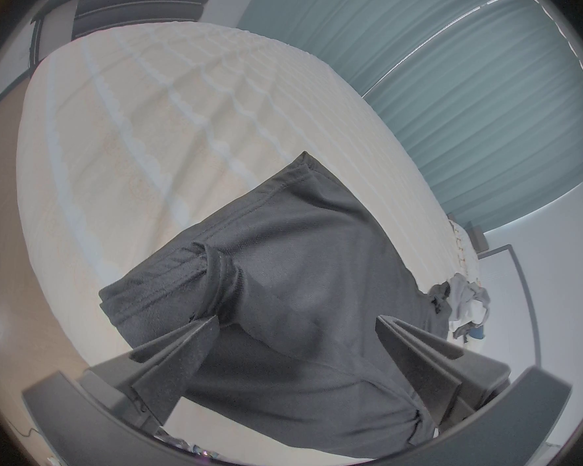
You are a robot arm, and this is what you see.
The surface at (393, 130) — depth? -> 1181 mm
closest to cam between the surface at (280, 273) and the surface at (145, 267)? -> the surface at (145, 267)
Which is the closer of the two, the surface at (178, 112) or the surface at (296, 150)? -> the surface at (178, 112)
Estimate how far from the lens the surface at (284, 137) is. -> 231 mm
